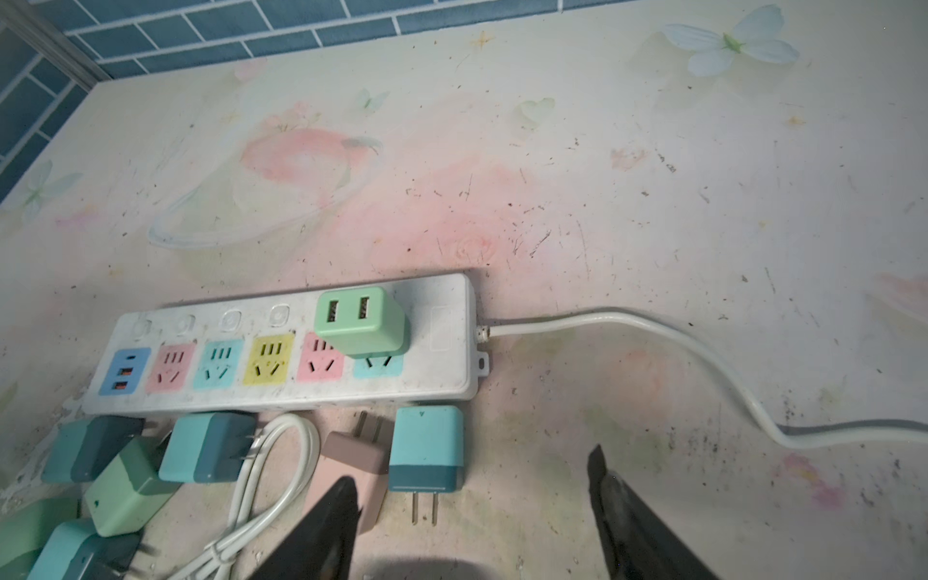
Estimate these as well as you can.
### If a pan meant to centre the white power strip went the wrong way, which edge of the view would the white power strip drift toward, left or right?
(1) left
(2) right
(1)

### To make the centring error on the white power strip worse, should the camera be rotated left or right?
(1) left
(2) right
(2)

